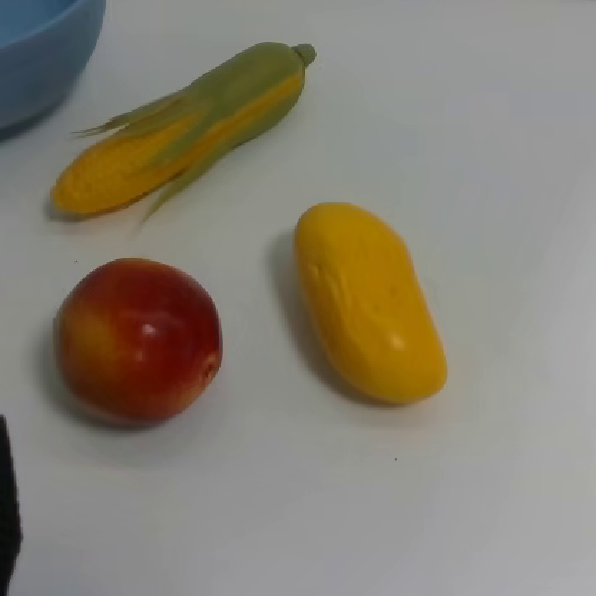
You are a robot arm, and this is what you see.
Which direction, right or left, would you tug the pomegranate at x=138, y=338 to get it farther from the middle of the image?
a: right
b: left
b
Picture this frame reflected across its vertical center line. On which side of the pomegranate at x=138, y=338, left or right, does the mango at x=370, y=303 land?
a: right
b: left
b
